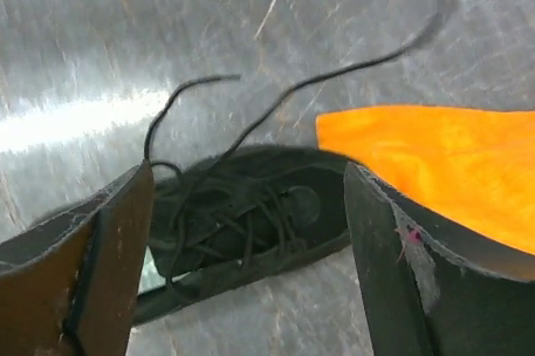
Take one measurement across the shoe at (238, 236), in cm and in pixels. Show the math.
Physical span ≈ 9.3 cm
Edges: (211, 158), (254, 280)
Apparent span = √((254 - 211)² + (280 - 158)²) = 129 px
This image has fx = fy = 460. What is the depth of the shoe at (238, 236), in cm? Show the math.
Distance from the camera = focal length × physical span / apparent span = 460 × 9.3 / 129 = 33.2 cm
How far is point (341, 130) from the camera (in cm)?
41.0
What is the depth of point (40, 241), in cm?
8.6
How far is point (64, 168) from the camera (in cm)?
37.5
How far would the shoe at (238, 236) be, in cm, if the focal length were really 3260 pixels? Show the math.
Distance from the camera = focal length × physical span / apparent span = 3260 × 9.3 / 129 = 235.0 cm
